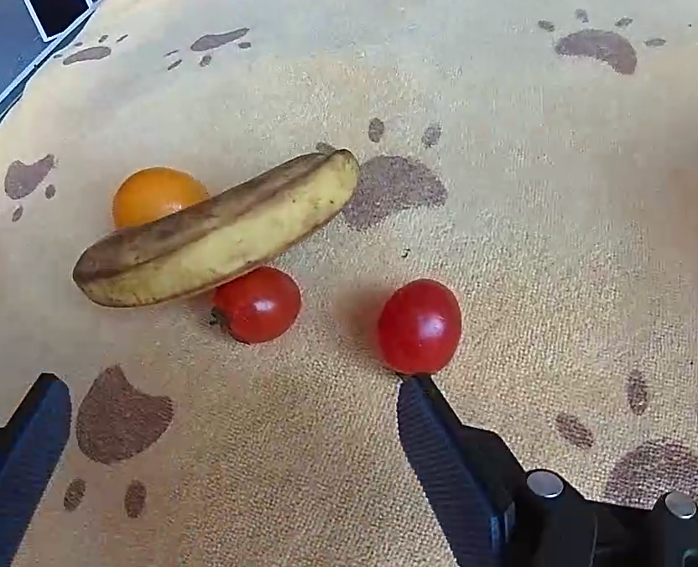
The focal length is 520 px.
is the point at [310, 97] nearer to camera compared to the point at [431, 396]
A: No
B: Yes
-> A
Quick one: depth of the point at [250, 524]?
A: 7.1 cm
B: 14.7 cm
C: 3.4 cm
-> B
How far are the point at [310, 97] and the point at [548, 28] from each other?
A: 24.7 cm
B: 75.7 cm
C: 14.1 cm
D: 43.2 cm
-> C
